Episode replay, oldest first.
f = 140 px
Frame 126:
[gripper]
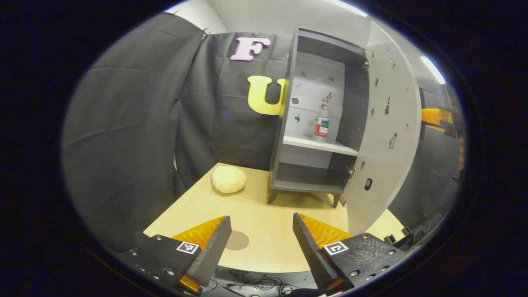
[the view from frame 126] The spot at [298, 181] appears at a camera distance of 60.3 centimeters.
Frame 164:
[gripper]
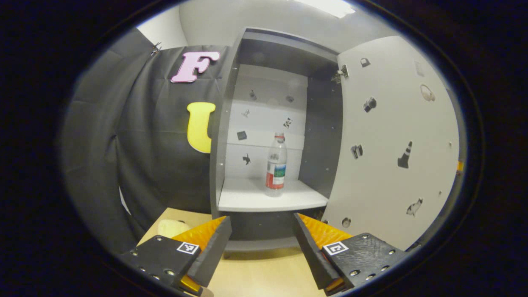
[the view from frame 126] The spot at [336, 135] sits 76.4 centimeters from the camera.
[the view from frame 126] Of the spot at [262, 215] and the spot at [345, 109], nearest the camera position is the spot at [262, 215].
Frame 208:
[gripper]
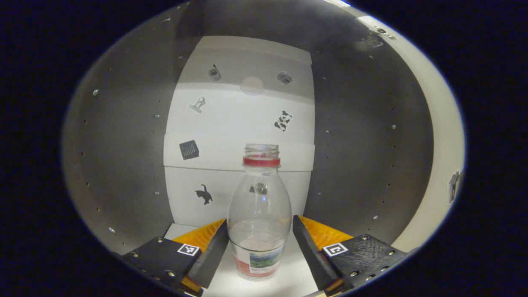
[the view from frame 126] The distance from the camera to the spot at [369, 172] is 36.5 centimeters.
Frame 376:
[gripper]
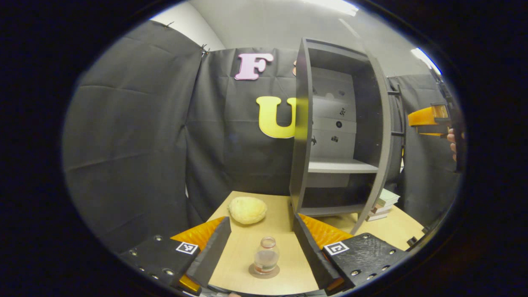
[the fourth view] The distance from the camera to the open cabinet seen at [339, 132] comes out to 71.5 centimeters.
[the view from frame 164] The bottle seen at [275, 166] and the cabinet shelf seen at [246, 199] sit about 15.5 centimeters from each other.
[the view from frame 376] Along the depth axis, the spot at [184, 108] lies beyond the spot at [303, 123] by 31.0 centimeters.
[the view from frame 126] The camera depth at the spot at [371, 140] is 38.9 centimeters.
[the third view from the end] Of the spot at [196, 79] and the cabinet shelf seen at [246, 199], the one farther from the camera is the spot at [196, 79].
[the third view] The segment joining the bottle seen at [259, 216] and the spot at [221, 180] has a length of 20.5 centimeters.
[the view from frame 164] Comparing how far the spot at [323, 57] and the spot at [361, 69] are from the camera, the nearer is the spot at [361, 69].
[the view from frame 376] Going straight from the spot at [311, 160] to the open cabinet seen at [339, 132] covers 30.7 centimeters.
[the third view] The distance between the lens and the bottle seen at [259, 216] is 10.1 centimeters.
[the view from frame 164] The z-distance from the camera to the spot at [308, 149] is 59.8 centimeters.
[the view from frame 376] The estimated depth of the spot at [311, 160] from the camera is 60.6 centimeters.
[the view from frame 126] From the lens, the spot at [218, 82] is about 87.8 centimeters away.
